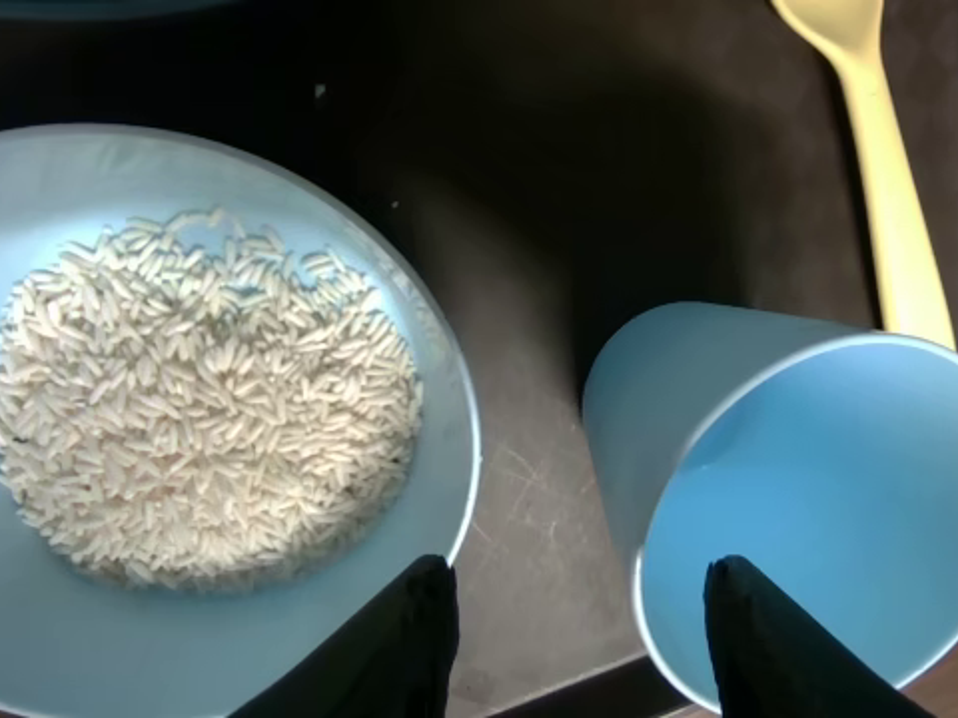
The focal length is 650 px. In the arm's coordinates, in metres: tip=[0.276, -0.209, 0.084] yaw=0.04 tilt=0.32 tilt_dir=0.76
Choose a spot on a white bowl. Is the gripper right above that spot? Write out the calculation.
White bowl: at (448, 469)
Spot straight below the gripper: (495, 401)
Error right in the image ≈ -0.015 m
Error up in the image ≈ -0.004 m
Image right, in the arm's axes = (cos(yaw), sin(yaw)) = (cos(0.04), sin(0.04)) = (0.999, 0.040)
Image up, in the arm's axes = (-sin(yaw), cos(yaw)) = (-0.040, 0.999)
Move = error right × image right + error up × image up = -0.015 × (0.999, 0.040) + (-0.004) × (-0.040, 0.999) = (-0.015, -0.005) m
Target = tip + move = (0.276, -0.209) + (-0.015, -0.005) = (0.261, -0.214) m
Distance to move = √((-0.015)² + (-0.005)²) = 0.016 m
Lined up (within 0.02 m)? 0.016 < 0.02, so yes
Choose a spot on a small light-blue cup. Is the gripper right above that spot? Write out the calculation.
Small light-blue cup: at (833, 501)
Spot straight below the gripper: (495, 401)
Error right in the image ≈ 0.077 m
Error up in the image ≈ -0.017 m
Image right, in the arm's axes = (cos(yaw), sin(yaw)) = (cos(0.04), sin(0.04)) = (0.999, 0.040)
Image up, in the arm's axes = (-sin(yaw), cos(yaw)) = (-0.040, 0.999)
Move = error right × image right + error up × image up = 0.077 × (0.999, 0.040) + (-0.017) × (-0.040, 0.999) = (0.078, -0.014) m
Target = tip + move = (0.276, -0.209) + (0.078, -0.014) = (0.354, -0.223) m
Distance to move = √(0.078² + (-0.014)²) = 0.079 m
Lined up (within 0.02 m)? 0.079 ≥ 0.02, so no
